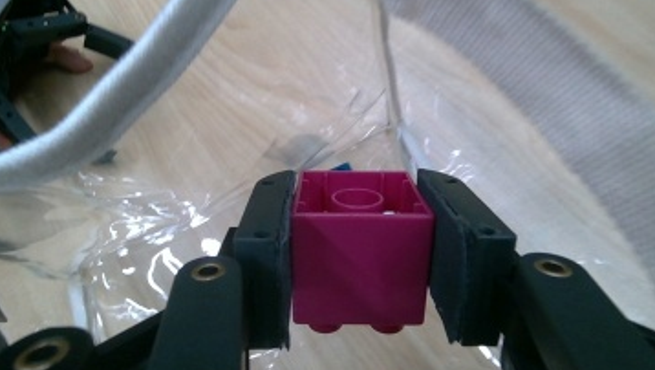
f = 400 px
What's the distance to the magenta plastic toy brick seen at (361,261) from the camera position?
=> About 3.6 inches
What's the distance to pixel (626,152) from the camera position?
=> About 4.1 inches
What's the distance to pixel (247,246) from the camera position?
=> About 2.9 inches
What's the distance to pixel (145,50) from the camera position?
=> About 2.5 inches
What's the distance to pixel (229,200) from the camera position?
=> About 10.7 inches
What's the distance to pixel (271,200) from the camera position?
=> About 3.5 inches
